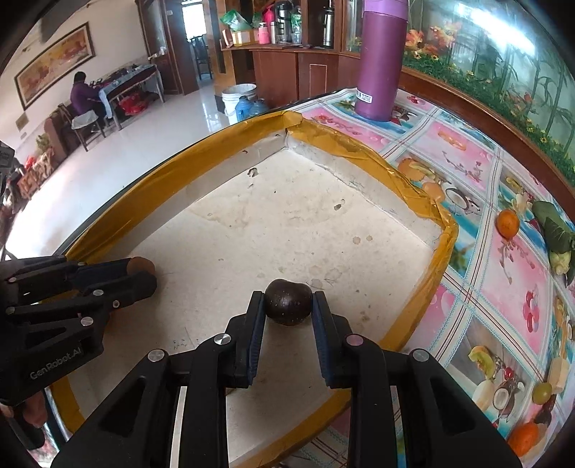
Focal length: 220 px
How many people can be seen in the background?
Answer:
One person
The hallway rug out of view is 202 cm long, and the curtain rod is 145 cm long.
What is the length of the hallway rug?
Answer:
202 cm
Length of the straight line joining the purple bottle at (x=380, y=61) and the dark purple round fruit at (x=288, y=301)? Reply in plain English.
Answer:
Close to 12.4 inches.
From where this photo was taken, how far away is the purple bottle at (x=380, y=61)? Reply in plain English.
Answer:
I'd estimate 8.0 inches.
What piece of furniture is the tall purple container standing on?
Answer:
Table
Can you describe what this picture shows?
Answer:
Black gripper prongs hold a dark round fruit over a cream container edged with yellow tape, beside a colorful cloth with fruit and a purple tumbler on it.
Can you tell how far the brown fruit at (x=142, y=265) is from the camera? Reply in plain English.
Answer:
Around 5.2 inches.
